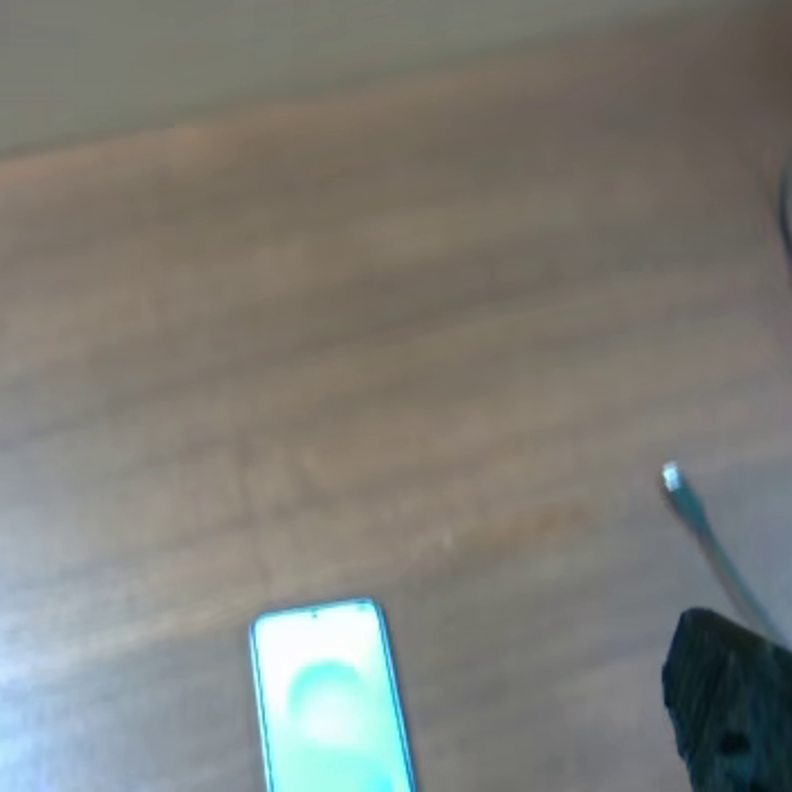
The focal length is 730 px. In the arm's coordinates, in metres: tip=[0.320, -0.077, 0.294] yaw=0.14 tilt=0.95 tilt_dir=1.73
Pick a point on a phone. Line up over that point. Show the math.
Phone: pixel (326, 683)
Spot straight below the gripper: (327, 741)
Gap right in the image ≈ -0.001 m
Gap up in the image ≈ 0.027 m
Image right, in the arm's axes = (cos(yaw), sin(yaw)) = (cos(0.14), sin(0.14)) = (0.990, 0.140)
Image up, in the arm's axes = (-sin(yaw), cos(yaw)) = (-0.140, 0.990)
Move = gap right × image right + gap up × image up = -0.001 × (0.990, 0.140) + 0.027 × (-0.140, 0.990) = (-0.005, 0.027) m
New position = tip + move = (0.320, -0.077) + (-0.005, 0.027) = (0.315, -0.050) m
Distance to move = √((-0.005)² + 0.027²) = 0.027 m
Lined up to begin with (within 0.02 m)? 0.027 ≥ 0.02, so no
